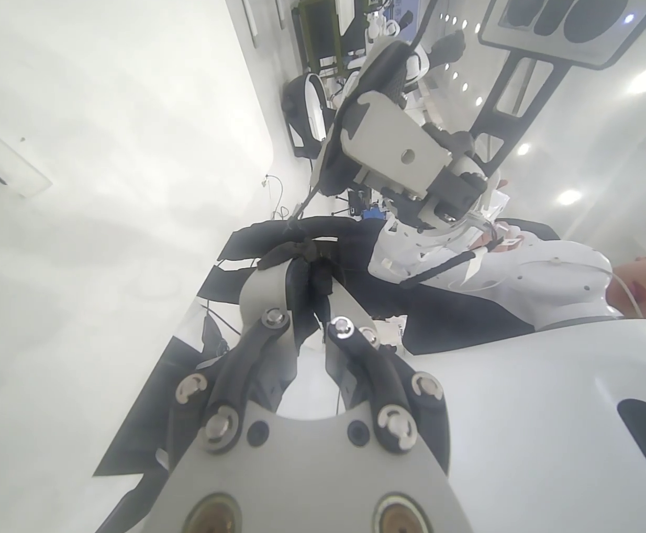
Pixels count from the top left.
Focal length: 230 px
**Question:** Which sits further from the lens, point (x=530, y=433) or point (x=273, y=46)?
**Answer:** point (x=273, y=46)

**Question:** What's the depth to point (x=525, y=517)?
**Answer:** about 20.0 cm

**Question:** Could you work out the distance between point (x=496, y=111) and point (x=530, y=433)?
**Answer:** about 27.9 cm

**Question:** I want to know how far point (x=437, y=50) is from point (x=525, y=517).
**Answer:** about 269.0 cm

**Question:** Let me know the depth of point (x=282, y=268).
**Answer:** about 12.8 cm

